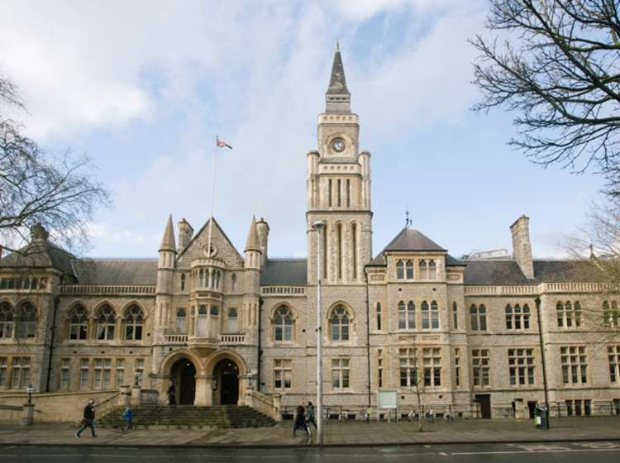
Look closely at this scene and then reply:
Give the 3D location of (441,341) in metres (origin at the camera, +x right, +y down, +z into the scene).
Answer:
(8.93, 7.41, 38.94)

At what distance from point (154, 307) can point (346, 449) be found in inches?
916

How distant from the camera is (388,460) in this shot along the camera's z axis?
60.0 ft

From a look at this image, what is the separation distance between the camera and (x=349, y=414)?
1519 inches

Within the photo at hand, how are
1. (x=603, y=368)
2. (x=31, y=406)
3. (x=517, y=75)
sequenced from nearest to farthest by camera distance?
1. (x=517, y=75)
2. (x=31, y=406)
3. (x=603, y=368)

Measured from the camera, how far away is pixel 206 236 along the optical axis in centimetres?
4244

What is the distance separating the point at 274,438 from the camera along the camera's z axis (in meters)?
26.2

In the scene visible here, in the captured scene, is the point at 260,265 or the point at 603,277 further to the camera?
the point at 260,265

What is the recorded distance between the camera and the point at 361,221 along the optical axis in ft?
138

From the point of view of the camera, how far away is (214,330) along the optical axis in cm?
3962

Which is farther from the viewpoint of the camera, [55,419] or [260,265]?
[260,265]

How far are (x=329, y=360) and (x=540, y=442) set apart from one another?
18254 millimetres

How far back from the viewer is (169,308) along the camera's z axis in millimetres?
40500

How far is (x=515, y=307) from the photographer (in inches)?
1641

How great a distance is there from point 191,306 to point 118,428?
1036 centimetres

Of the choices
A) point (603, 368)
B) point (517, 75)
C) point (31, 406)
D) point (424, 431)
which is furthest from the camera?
point (603, 368)

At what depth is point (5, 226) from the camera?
22031 mm

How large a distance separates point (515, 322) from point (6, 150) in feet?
113

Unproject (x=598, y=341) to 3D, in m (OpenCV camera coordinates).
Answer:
(20.00, 7.66, 39.94)

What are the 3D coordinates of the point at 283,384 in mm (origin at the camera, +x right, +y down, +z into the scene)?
(-1858, 10606, 39781)

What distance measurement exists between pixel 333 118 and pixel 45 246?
2670 centimetres

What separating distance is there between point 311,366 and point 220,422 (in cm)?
865

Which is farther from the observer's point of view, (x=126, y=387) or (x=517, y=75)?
(x=126, y=387)
